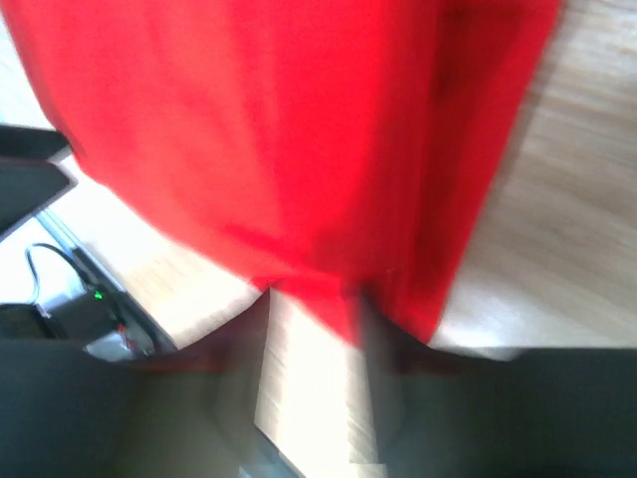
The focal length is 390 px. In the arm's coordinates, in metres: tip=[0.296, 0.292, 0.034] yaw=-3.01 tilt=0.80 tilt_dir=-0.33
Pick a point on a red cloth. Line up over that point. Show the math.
Red cloth: pixel (315, 143)
Spot straight below the gripper: (323, 278)
Offset right in the image ≈ 0.000 m
Offset up in the image ≈ 0.055 m
Image right, in the arm's axes = (cos(yaw), sin(yaw)) = (cos(-3.01), sin(-3.01)) = (-0.991, -0.131)
Image up, in the arm's axes = (-sin(yaw), cos(yaw)) = (0.131, -0.991)
Move = offset right * image right + offset up * image up = 0.000 * (-0.991, -0.131) + 0.055 * (0.131, -0.991) = (0.007, -0.055) m
New position = tip + move = (0.296, 0.292) + (0.007, -0.055) = (0.303, 0.237) m
Distance to move = sqrt(0.007^2 + (-0.055)^2) = 0.055 m
Lined up to begin with (within 0.02 m)? 0.055 >= 0.02, so no
